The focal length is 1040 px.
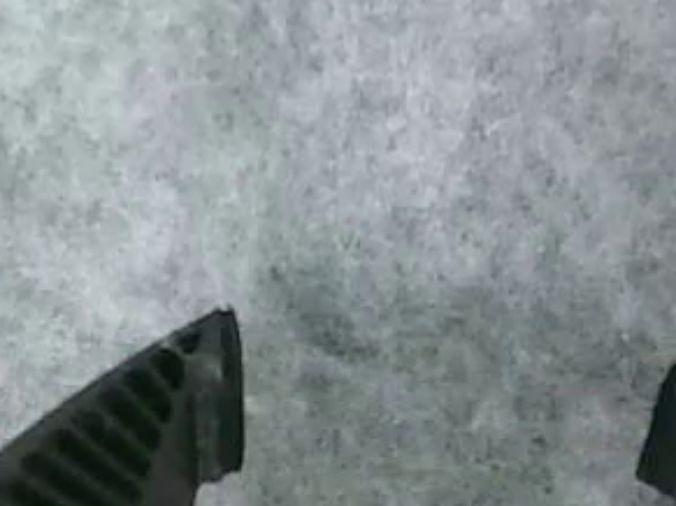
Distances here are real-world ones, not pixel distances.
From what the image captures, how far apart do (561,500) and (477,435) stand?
0.02 metres

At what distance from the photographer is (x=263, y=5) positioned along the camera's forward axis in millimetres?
135

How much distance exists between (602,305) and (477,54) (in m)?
0.04

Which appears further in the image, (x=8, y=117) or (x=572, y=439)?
(x=572, y=439)

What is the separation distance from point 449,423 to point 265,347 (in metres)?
0.03

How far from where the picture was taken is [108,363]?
138mm

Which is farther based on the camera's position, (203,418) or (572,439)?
(572,439)

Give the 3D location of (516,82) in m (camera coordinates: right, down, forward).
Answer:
(0.025, -0.024, 0.144)

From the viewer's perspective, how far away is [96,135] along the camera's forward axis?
0.13m

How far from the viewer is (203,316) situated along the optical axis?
13.5 cm

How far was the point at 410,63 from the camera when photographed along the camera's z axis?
14.1 cm

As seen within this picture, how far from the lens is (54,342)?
0.445 feet

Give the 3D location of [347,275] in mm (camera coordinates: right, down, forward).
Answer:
(1, 3, 142)

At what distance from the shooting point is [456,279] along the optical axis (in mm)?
146

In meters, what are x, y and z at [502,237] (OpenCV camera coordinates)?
(0.023, -0.002, 0.147)

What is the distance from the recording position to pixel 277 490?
144 mm

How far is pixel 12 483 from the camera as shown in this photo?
0.10 m

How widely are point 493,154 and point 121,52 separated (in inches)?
2.06

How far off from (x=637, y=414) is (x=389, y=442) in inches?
1.45

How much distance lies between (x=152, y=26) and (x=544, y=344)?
70 millimetres
